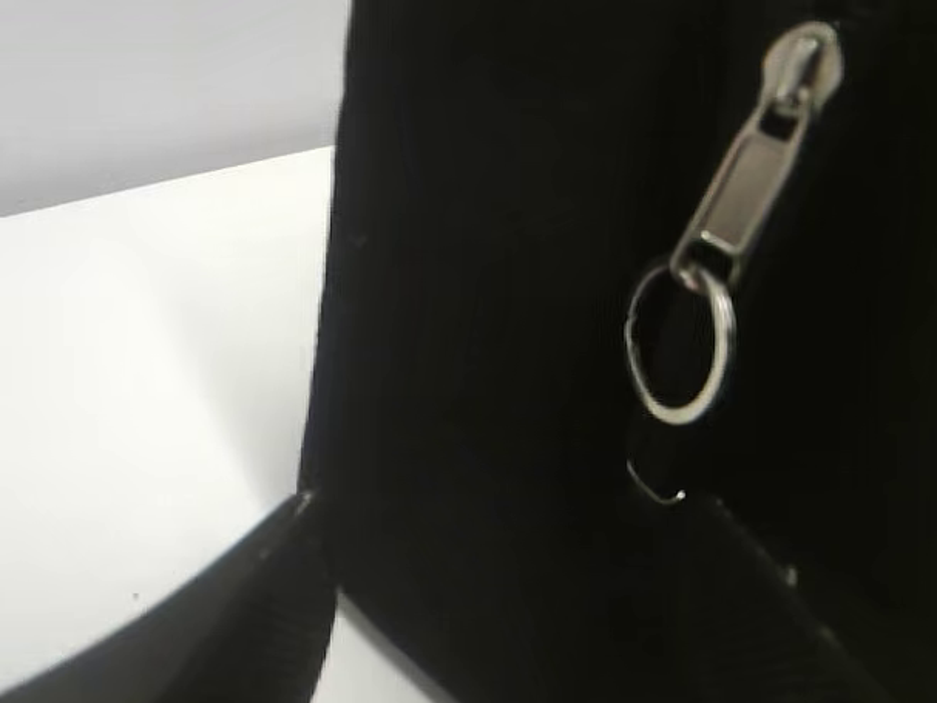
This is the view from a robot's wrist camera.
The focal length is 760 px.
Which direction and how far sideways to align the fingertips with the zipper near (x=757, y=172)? Probably 32 millimetres to the right.
